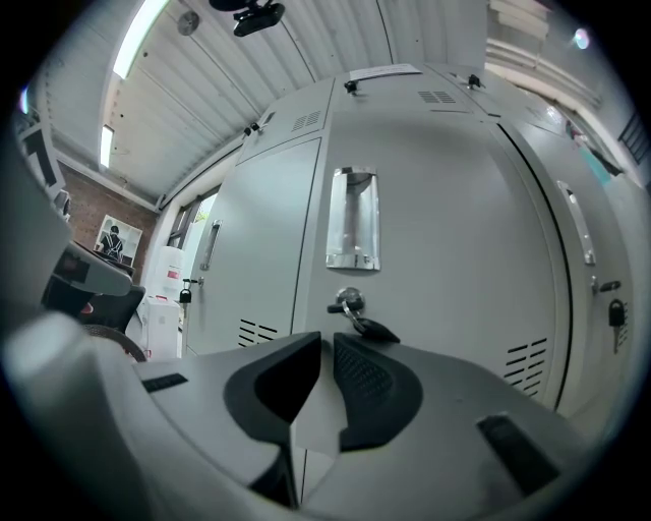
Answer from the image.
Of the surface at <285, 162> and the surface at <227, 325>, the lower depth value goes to the surface at <227, 325>.
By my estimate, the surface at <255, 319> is 181 mm from the camera.
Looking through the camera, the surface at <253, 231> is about 229 mm away.
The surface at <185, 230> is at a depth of 2182 mm.
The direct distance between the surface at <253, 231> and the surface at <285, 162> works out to 145 mm.
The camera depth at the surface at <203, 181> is 1989 mm.
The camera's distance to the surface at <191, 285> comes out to 269 mm.
